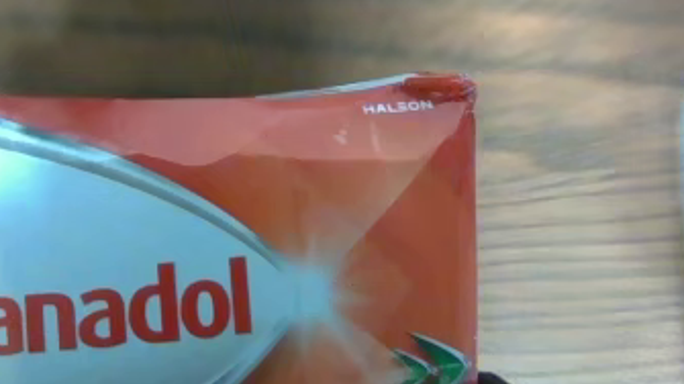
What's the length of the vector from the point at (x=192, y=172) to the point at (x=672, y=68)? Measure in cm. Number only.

13.9

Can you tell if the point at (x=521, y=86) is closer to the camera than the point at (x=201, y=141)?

No.

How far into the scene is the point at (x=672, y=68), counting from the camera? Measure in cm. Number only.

17.2

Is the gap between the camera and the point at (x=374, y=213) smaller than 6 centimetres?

No.

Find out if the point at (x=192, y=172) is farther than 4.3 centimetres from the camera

Yes.

